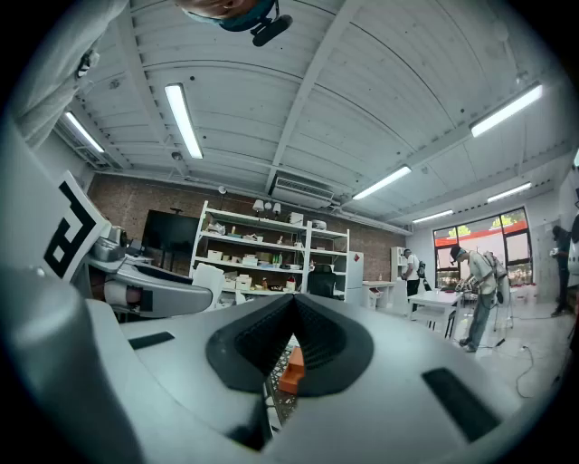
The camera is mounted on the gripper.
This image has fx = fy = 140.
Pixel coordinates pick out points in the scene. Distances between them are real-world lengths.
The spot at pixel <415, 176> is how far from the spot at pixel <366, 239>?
Approximately 2.41 m.
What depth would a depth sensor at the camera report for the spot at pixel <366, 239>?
Approximately 3.99 m.
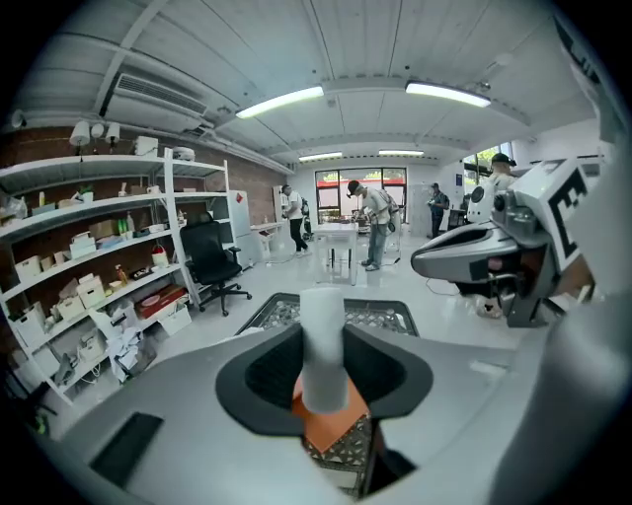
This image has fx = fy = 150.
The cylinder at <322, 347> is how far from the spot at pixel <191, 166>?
Approximately 2.52 m.
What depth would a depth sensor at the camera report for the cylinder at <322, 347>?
Approximately 0.08 m.
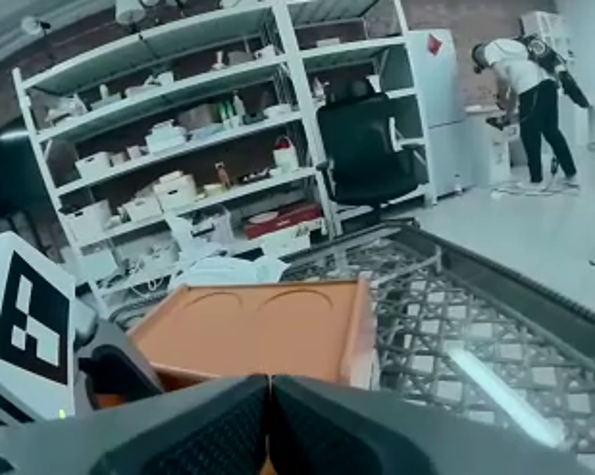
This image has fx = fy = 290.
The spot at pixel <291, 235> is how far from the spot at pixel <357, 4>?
Approximately 2.05 m.
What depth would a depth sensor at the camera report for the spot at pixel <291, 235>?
Approximately 2.28 m.
